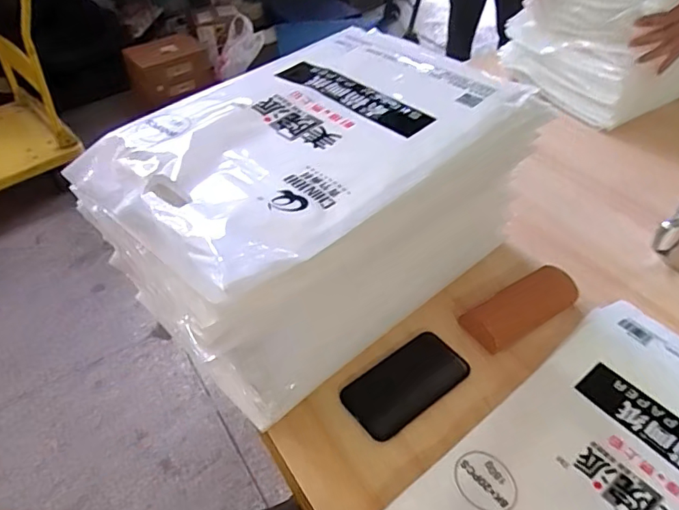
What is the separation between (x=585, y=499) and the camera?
0.52m

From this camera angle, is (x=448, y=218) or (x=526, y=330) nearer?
(x=448, y=218)

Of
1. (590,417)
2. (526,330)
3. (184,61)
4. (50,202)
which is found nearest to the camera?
(590,417)

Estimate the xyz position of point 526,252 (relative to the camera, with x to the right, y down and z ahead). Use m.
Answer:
(0.266, -0.004, 0.754)

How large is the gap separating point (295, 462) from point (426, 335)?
0.743 feet

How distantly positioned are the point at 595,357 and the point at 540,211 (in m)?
0.24

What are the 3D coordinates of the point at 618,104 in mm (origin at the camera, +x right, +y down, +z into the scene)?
(506, -274, 971)

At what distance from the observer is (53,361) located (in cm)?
157.3

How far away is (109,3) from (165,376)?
5.585 feet

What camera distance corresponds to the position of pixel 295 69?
653 mm

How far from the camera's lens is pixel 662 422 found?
572 millimetres

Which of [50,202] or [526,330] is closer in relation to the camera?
[526,330]

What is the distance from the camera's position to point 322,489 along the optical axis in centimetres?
52.4

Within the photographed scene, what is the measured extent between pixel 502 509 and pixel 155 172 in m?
0.47

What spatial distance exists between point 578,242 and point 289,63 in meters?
0.48

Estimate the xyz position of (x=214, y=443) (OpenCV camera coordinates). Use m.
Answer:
(-0.335, 0.502, 1.366)

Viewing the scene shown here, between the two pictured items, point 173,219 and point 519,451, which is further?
point 519,451

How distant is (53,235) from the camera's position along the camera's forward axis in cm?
186.4

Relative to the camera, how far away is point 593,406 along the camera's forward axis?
0.59 meters

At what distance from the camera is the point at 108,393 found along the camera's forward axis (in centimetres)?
145.4

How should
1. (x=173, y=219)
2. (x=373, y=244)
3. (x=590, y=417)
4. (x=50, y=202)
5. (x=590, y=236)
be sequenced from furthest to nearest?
(x=50, y=202), (x=590, y=236), (x=590, y=417), (x=373, y=244), (x=173, y=219)

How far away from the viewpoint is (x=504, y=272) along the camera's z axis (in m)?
0.74

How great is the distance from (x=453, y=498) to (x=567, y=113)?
0.79m
